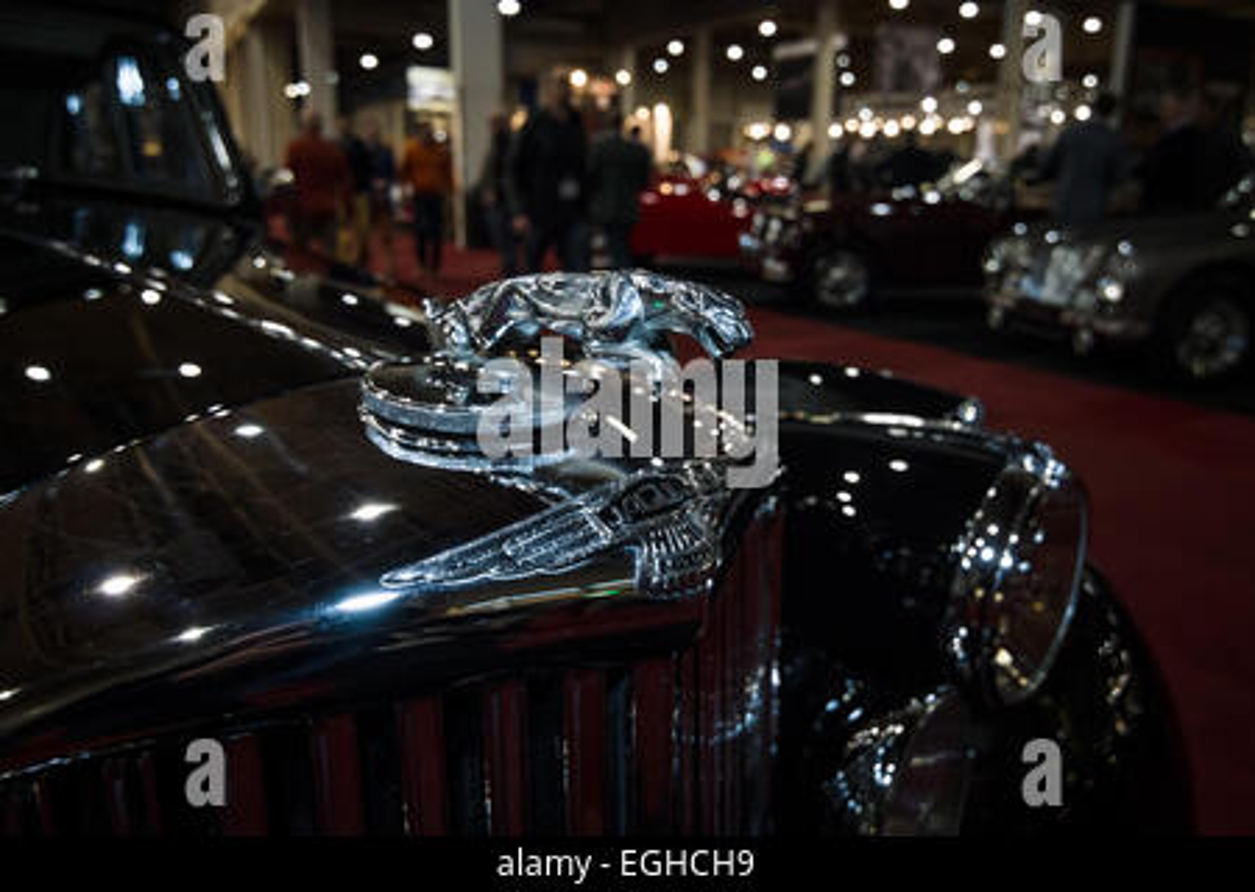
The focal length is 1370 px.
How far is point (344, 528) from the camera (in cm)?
105.7
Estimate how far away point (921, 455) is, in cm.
134.1
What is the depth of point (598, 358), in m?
1.118
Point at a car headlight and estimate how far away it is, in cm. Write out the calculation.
Location: (1016, 578)
Opposite edges: (988, 701), (1047, 452)
Apparent span = sqrt((1047 - 988)^2 + (701 - 452)^2) = 256 px
Real span ≈ 23.0 cm
Distance = focal length * real span / apparent span = 1370 * 23.0 / 256 = 123.1 cm
